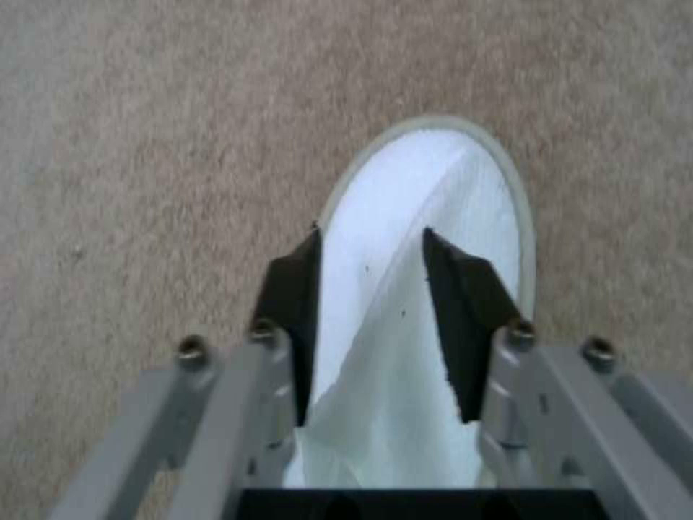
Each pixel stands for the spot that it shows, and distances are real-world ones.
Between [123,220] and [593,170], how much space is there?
0.343 metres

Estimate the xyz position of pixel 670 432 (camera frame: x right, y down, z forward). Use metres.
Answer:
(0.061, 0.025, 0.066)

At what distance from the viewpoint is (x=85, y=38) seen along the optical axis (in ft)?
1.281

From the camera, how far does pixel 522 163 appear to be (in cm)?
21.1

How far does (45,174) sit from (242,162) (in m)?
0.225

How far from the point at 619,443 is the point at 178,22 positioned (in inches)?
16.44

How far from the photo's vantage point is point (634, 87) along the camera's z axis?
0.206 m

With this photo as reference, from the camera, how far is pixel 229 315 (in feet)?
0.773

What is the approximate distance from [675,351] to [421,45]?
0.204 metres

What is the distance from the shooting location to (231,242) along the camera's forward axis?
0.834 ft

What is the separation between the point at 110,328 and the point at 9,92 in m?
0.312

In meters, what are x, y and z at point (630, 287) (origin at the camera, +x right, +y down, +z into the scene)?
(0.143, 0.011, 0.177)

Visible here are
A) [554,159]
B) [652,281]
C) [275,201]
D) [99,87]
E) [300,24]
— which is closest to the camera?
[652,281]

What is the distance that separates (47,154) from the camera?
1.149 ft

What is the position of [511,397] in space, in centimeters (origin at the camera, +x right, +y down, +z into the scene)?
(4.0, 2.5, 8.5)

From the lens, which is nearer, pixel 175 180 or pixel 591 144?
pixel 591 144

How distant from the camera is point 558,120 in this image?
0.698 feet

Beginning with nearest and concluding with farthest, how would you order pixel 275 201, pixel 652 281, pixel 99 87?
pixel 652 281
pixel 275 201
pixel 99 87

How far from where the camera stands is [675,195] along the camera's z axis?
0.184m

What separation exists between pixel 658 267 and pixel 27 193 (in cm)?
50.3

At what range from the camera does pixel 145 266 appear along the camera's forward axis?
271 mm

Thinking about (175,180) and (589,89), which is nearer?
(589,89)

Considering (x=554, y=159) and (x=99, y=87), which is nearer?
(x=554, y=159)
